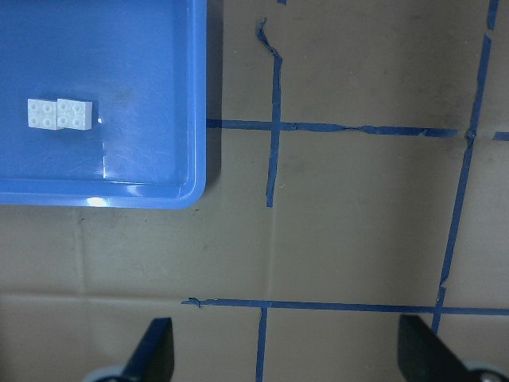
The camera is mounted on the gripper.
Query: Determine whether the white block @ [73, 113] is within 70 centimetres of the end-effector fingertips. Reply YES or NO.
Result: YES
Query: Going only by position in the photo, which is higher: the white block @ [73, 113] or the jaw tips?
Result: the white block @ [73, 113]
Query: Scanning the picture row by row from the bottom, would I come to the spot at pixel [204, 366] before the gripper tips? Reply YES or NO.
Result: YES
